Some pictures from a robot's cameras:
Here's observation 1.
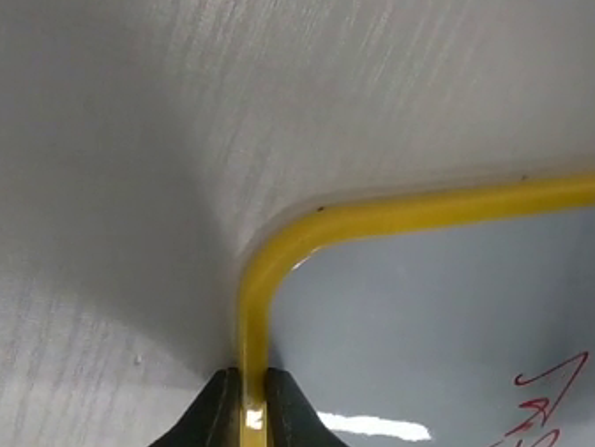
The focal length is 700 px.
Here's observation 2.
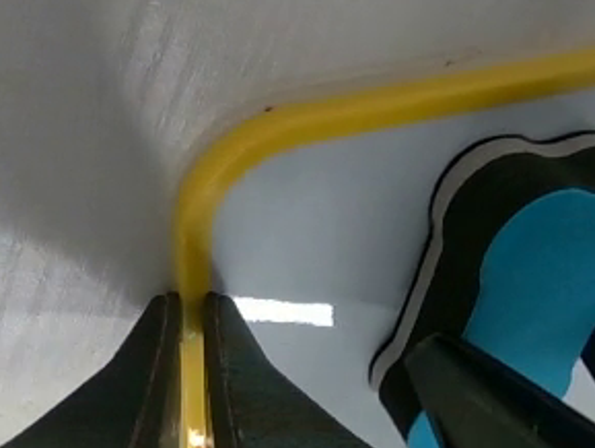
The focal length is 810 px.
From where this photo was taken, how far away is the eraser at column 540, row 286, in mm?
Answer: 156 millimeters
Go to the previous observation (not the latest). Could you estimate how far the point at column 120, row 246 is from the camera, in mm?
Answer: 121 millimeters
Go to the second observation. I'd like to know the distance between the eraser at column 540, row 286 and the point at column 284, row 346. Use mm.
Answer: 51 millimeters
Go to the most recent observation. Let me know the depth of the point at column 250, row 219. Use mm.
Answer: 141 millimeters
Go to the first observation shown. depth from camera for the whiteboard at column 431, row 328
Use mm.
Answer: 155 millimeters
